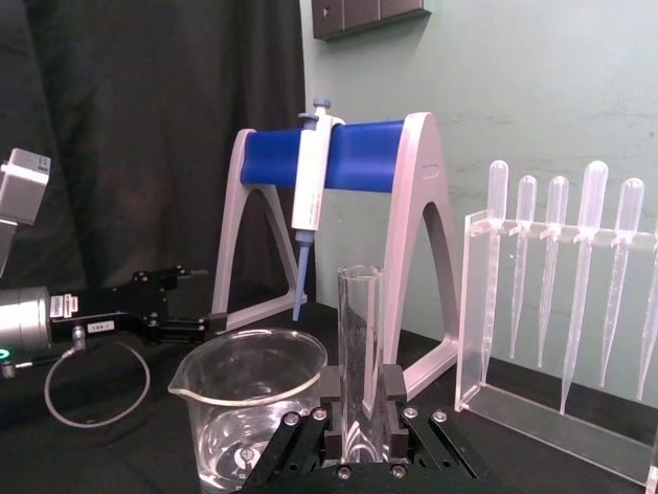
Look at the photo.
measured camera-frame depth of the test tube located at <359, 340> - 5.5 inches
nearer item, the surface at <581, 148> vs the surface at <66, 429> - the surface at <66, 429>
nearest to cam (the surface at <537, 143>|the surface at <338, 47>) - the surface at <537, 143>
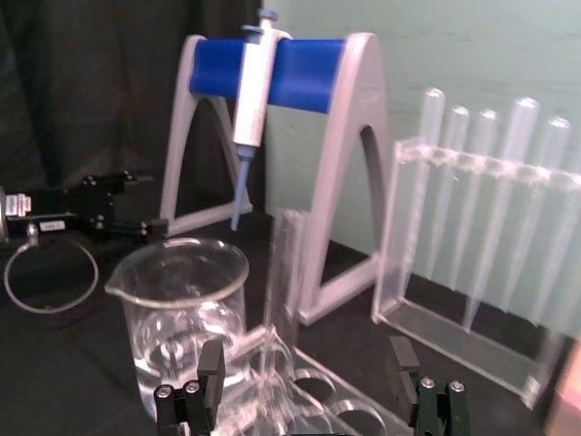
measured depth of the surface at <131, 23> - 30.8 inches
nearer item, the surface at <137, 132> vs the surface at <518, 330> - the surface at <518, 330>
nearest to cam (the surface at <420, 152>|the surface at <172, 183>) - the surface at <420, 152>
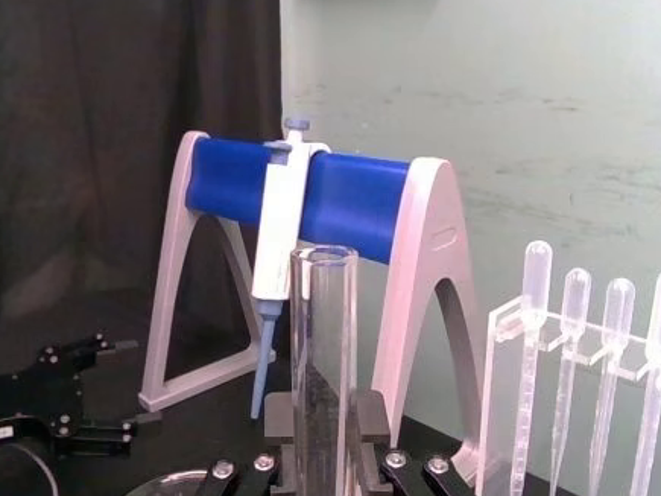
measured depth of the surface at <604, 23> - 26.3 inches
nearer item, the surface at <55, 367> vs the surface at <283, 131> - the surface at <55, 367>
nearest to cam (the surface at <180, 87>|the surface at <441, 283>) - the surface at <441, 283>
